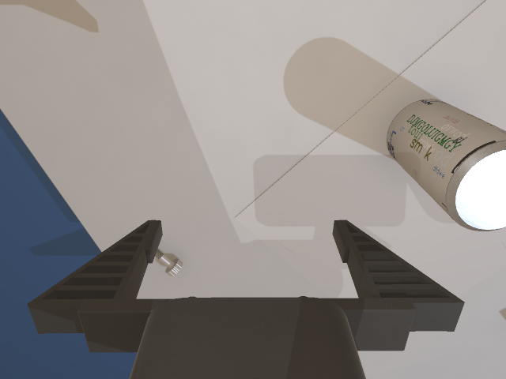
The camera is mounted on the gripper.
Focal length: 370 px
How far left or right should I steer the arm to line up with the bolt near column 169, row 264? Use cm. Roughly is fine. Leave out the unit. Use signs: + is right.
-8

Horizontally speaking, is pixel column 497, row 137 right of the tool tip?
Yes

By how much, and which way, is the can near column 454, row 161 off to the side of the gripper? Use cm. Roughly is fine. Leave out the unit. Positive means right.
13

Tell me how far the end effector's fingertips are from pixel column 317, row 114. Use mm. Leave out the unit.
195

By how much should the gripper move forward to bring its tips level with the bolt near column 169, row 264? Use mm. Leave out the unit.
167

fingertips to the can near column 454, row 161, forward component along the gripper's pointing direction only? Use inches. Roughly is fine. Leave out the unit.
3

